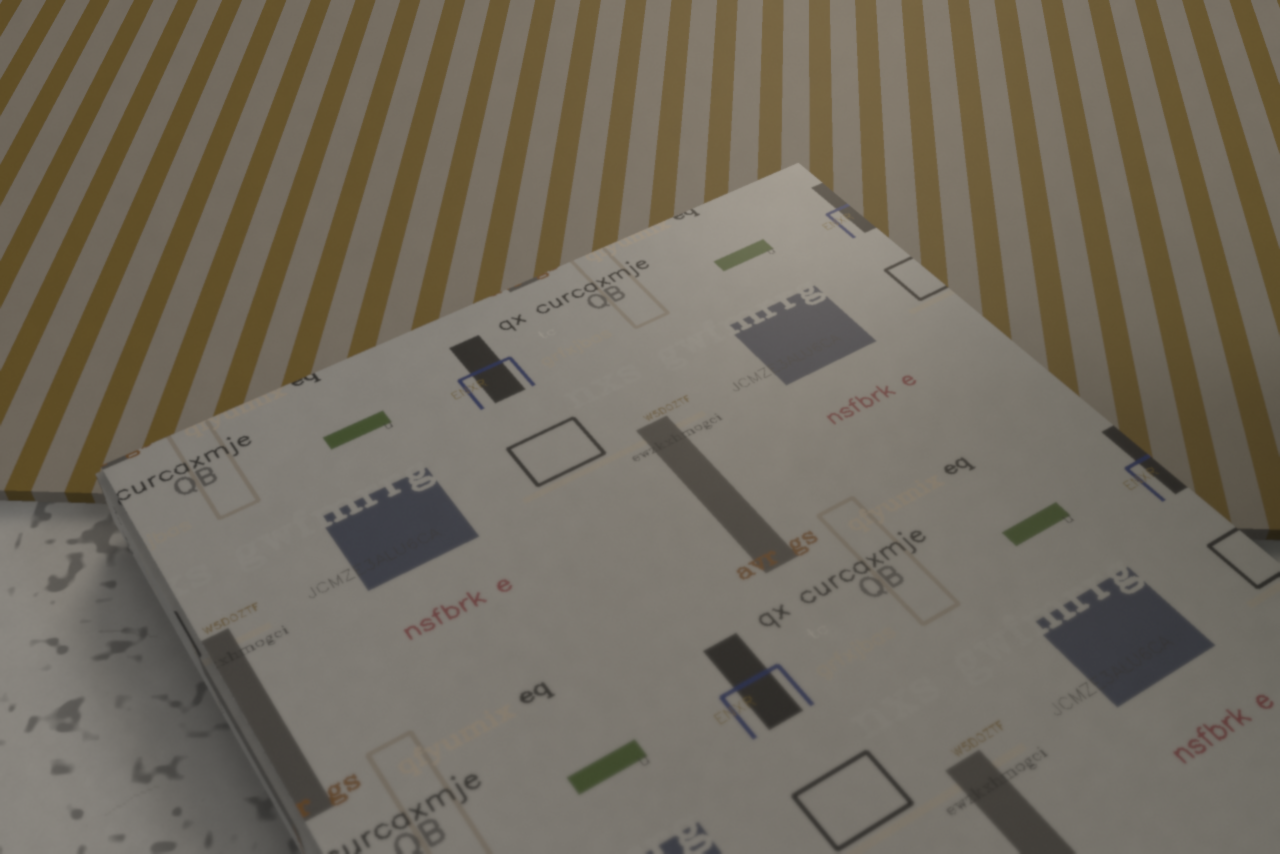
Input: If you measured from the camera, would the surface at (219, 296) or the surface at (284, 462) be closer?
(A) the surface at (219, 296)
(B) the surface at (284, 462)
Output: (B) the surface at (284, 462)
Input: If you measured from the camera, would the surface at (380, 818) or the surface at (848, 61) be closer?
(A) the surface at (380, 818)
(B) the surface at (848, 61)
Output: (A) the surface at (380, 818)
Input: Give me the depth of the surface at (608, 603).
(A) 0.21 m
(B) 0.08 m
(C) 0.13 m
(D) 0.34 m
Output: (A) 0.21 m
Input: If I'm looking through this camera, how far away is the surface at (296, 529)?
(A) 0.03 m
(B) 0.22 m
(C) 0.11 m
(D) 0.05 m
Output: (B) 0.22 m
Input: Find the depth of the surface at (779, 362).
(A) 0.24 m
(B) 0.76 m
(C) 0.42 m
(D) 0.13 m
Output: (A) 0.24 m
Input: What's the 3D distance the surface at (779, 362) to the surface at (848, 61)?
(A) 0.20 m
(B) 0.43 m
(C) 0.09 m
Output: (C) 0.09 m
